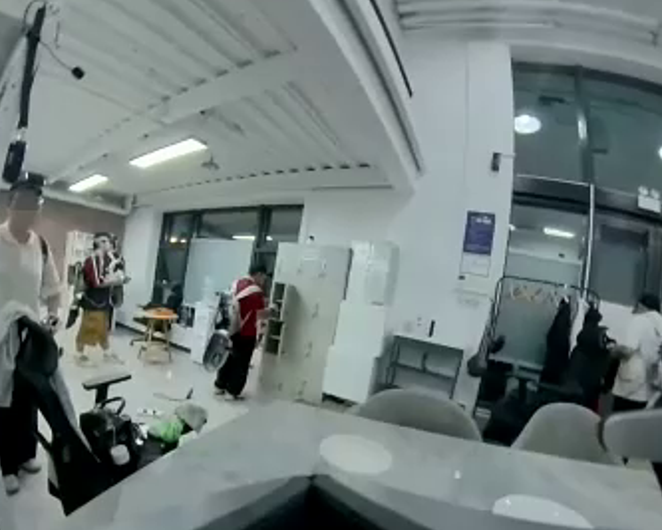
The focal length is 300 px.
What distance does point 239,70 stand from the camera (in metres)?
2.110

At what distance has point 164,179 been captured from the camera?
14.598 ft

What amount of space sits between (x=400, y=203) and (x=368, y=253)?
768 millimetres

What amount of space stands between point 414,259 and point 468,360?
4.029 feet

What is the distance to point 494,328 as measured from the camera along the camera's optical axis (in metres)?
2.889

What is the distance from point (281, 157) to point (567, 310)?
353.9cm

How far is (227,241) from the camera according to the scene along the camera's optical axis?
470.3 cm

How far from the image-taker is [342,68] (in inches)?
68.73

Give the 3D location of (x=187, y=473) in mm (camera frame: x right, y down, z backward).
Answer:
(-179, 254, -288)

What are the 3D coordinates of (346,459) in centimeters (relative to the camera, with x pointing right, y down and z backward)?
(2.4, 24.2, -32.5)

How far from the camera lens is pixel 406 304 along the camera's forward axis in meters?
3.252

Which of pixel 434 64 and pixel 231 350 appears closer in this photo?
pixel 231 350

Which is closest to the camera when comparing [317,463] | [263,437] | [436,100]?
[317,463]

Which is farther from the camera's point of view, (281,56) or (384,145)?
(384,145)

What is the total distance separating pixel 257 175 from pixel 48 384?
408.9 centimetres

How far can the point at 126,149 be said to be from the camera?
337.3cm

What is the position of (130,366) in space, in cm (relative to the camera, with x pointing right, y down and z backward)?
(-255.9, 119.8, -317.6)

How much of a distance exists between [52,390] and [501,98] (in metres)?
4.473

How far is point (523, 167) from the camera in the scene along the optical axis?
3307 millimetres

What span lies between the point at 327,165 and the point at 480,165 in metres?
1.787

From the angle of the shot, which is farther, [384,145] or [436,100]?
[436,100]

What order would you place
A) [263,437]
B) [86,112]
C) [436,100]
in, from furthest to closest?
[436,100]
[86,112]
[263,437]

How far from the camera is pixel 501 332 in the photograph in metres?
2.916
